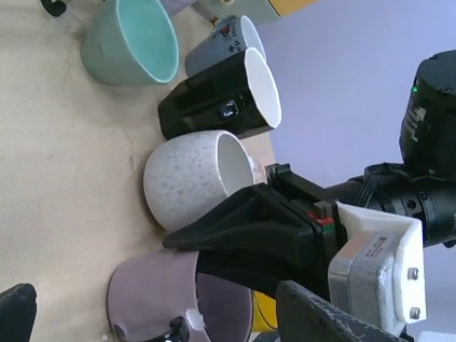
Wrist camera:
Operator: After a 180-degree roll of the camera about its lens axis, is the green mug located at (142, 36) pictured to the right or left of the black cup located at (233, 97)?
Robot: Right
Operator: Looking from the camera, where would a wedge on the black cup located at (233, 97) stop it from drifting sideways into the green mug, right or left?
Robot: Left
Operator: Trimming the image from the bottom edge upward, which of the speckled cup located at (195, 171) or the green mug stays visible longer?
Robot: The green mug
